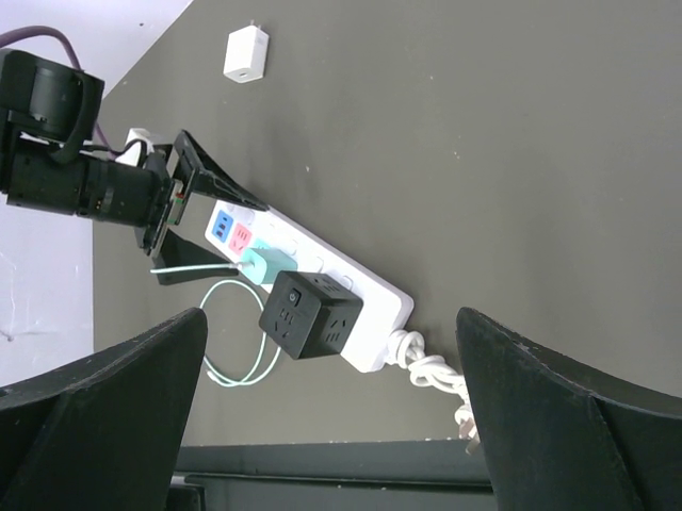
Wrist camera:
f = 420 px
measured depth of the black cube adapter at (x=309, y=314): 13.6 inches
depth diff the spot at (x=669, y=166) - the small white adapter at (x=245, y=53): -10.4 inches
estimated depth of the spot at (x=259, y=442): 19.3 inches
